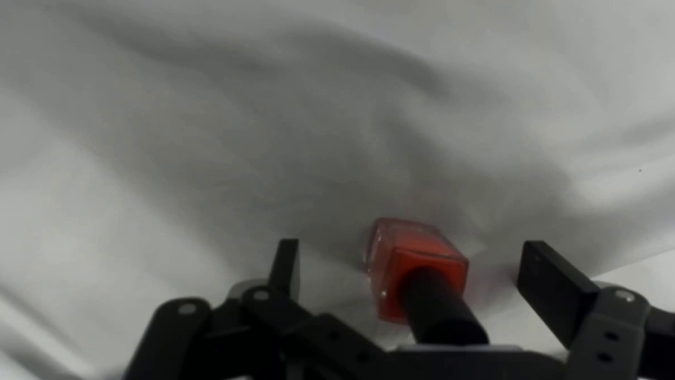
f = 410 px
pixel [442, 247] distance from lens (centimeters): 14.9
the cap at pixel [444, 314] depth estimate (centimeters): 11.4
sensor-to-pixel [414, 172] distance (centimeters): 17.1
3D distance between the cap at pixel [444, 314] and the red nail polish bottle at pixel [413, 261] (centimeters): 2.6
